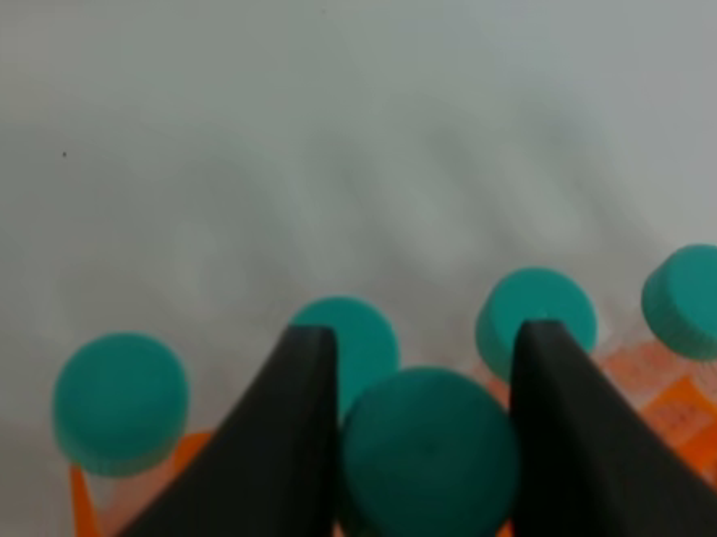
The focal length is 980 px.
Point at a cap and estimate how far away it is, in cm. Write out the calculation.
Location: (120, 392)
Edge pixels: (121, 334), (121, 476)
Apparent span = 476 - 334 = 142 px
Real span ≈ 2.1 cm
Depth = focal length × real span / apparent span = 980 × 2.1 / 142 = 14.5 cm
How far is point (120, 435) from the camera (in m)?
0.147
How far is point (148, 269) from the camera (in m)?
0.279
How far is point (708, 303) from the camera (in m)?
0.182
